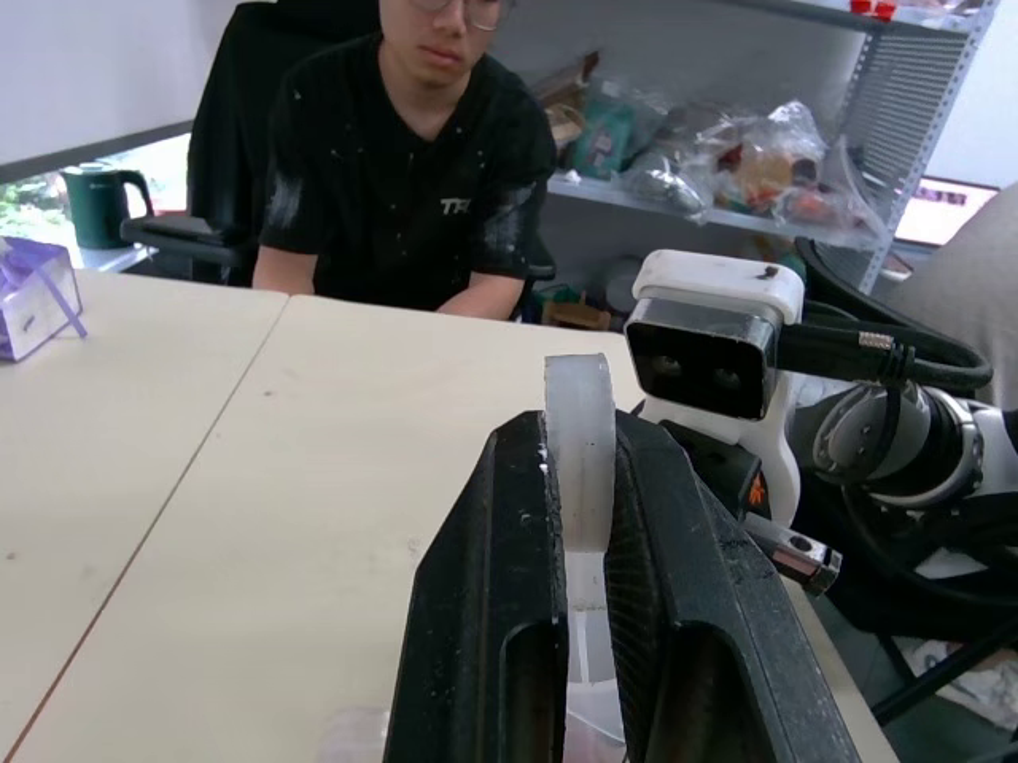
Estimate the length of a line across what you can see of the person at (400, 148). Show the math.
Real span ≈ 39.5 cm
Edges: (272, 133), (554, 167)
Span in pixels = sqrt((554 - 272)^2 + (167 - 133)^2) = 284 px
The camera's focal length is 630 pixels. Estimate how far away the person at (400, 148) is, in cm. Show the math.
Distance from the camera = focal length * real span / span in pixels = 630 * 39.5 / 284 = 87.6 cm
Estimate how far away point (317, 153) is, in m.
0.834
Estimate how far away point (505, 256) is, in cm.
89.9
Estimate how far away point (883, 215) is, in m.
1.433
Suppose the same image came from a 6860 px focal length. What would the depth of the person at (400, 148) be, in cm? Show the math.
Distance from the camera = focal length * real span / span in pixels = 6860 * 39.5 / 284 = 954.1 cm
